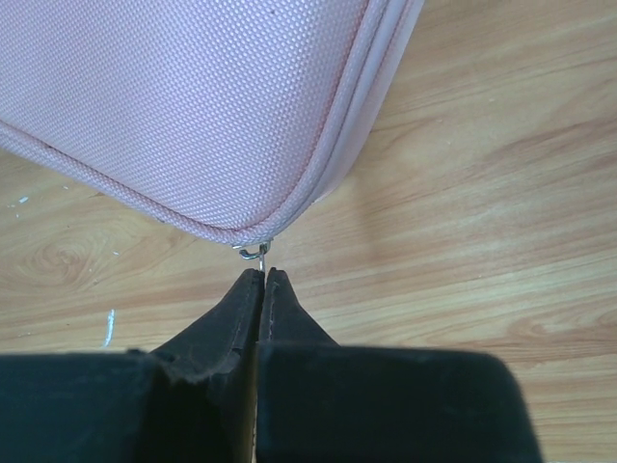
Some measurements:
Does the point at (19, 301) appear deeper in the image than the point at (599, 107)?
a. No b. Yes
b. Yes
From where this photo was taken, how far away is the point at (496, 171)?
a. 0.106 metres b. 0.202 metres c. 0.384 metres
b. 0.202 metres
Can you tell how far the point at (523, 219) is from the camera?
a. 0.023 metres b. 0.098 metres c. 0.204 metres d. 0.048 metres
c. 0.204 metres
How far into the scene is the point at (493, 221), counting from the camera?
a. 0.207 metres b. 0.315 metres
a. 0.207 metres
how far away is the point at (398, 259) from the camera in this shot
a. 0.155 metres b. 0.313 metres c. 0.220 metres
c. 0.220 metres
